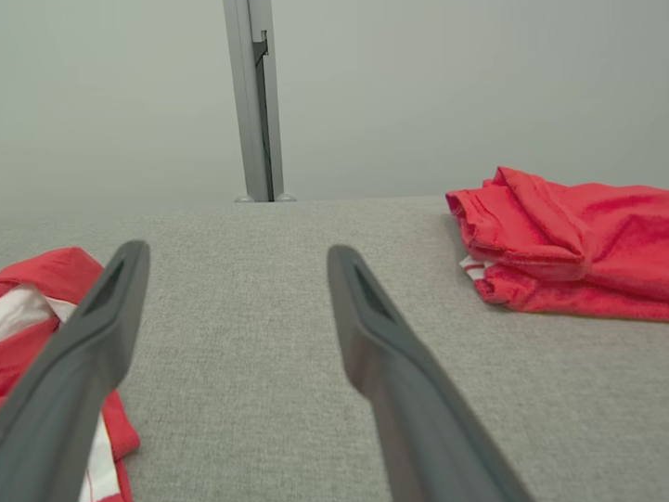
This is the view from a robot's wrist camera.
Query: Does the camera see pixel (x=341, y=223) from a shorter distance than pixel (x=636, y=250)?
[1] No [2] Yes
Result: [1] No
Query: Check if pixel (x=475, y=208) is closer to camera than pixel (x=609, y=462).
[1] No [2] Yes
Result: [1] No
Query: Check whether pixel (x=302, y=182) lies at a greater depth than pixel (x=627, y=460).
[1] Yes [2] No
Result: [1] Yes
